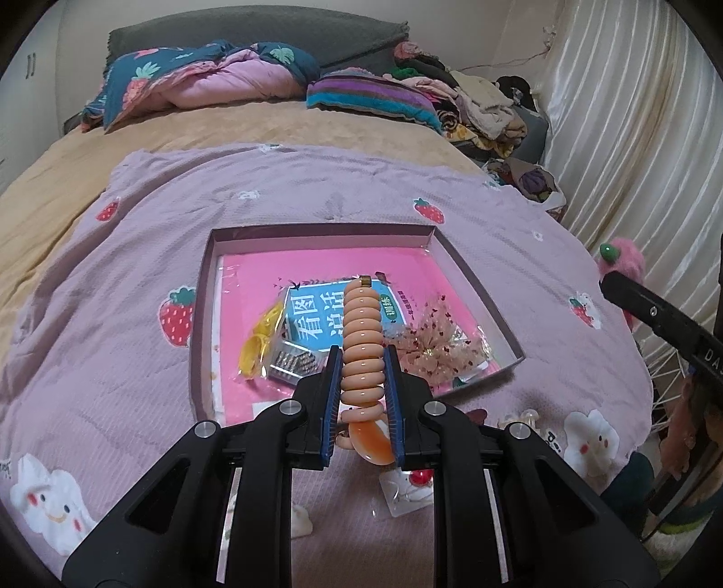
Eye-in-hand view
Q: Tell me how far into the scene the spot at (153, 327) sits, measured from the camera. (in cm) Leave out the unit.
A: 21.6
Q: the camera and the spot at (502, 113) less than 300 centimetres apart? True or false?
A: True.
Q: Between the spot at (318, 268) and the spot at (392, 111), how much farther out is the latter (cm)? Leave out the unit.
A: 67.0
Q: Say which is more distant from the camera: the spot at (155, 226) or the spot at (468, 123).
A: spot at (468, 123)
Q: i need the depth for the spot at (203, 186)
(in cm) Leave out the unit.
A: 38.4
